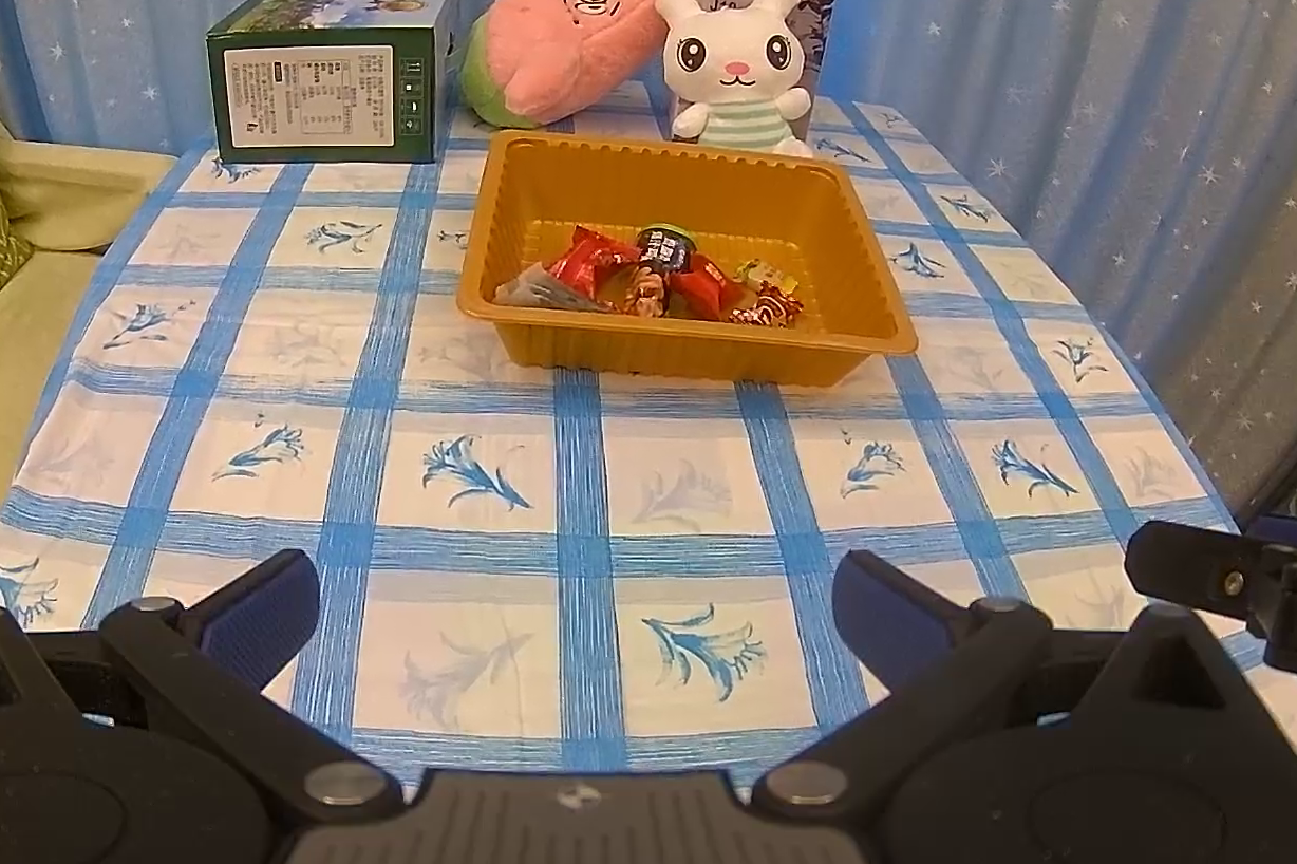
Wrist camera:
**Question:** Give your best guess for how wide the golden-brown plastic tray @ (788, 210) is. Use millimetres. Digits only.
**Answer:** 273

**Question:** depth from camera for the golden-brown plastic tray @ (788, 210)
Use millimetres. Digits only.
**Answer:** 599

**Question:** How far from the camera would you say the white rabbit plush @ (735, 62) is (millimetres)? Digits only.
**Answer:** 622

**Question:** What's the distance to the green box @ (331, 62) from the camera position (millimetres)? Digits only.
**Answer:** 611

